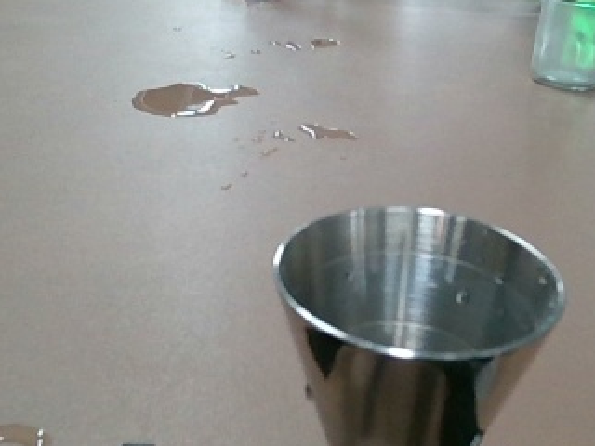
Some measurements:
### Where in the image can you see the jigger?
(415, 333)

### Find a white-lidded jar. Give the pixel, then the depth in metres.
Not in this picture.

